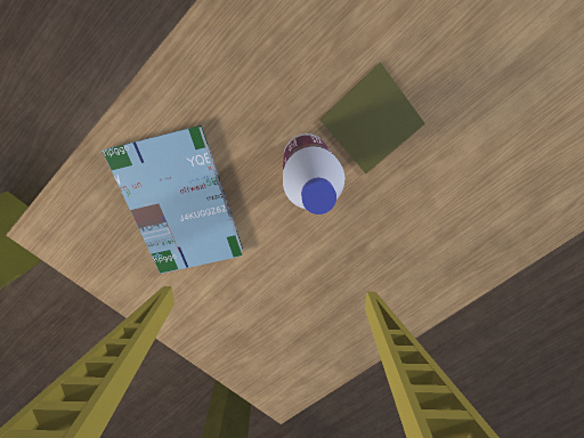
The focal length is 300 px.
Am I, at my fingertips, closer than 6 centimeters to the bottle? No
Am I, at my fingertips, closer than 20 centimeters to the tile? No
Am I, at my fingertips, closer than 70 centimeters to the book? Yes
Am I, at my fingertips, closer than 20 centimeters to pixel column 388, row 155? No
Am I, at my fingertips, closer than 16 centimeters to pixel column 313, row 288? No
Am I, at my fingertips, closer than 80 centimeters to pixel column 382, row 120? Yes
